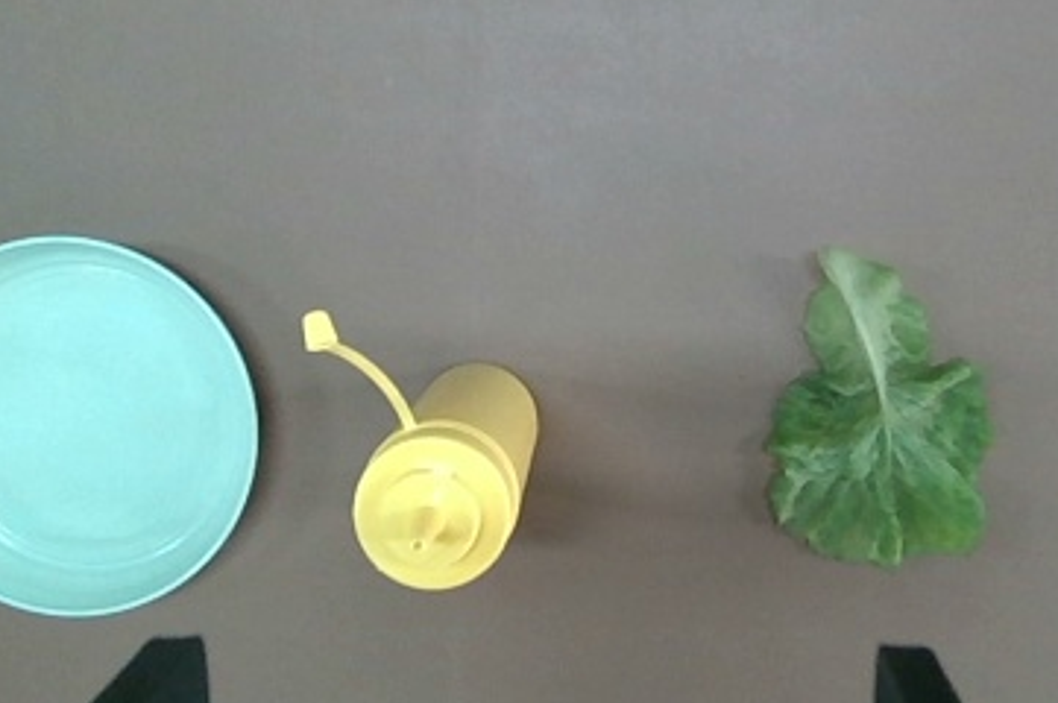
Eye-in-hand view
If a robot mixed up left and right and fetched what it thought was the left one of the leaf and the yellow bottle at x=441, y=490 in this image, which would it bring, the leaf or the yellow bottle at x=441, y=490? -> the leaf
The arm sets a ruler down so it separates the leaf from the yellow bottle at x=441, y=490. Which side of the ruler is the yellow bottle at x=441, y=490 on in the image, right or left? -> left
